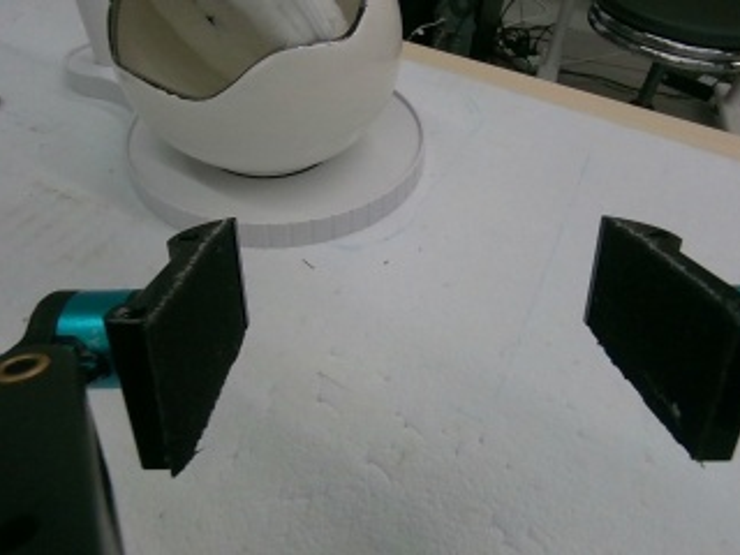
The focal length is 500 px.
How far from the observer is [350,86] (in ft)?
0.69

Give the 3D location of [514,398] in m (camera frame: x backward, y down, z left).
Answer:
(-0.194, 0.047, -0.056)

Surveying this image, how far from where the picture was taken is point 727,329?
74 millimetres

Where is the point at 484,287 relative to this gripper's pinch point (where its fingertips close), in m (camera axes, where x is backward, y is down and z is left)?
(-0.119, -0.002, -0.043)

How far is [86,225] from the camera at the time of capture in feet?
0.81

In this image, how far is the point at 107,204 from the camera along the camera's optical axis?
0.847ft

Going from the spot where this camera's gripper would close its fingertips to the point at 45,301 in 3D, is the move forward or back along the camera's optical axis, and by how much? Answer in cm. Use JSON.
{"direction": "back", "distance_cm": 2.7}

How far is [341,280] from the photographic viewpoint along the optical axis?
23.0 centimetres

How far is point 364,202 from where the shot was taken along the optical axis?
25.0cm

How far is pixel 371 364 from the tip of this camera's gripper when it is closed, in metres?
0.09

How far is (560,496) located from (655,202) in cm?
18.8

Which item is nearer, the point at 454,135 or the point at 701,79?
the point at 454,135

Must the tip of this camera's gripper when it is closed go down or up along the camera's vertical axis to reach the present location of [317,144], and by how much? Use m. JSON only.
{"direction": "up", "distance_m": 0.066}

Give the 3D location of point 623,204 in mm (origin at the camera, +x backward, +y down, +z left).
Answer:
(-278, -41, -142)

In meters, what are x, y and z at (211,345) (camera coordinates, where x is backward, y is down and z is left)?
(-0.093, 0.013, 0.029)

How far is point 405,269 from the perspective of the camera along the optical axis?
23.7 cm

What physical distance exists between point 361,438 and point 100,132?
24.6 cm

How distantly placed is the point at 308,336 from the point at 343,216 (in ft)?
0.22

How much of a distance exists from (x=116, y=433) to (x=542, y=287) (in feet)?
0.61

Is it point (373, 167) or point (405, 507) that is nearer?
point (405, 507)

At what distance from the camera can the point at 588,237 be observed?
0.848 ft

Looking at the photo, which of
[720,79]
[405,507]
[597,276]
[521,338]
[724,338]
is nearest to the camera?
[724,338]

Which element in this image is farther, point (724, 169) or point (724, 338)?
point (724, 169)

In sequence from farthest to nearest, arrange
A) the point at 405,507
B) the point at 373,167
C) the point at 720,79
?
the point at 720,79 → the point at 373,167 → the point at 405,507

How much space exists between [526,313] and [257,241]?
5.06 inches

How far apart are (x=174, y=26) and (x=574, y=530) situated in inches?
11.12

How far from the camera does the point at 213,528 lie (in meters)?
0.16
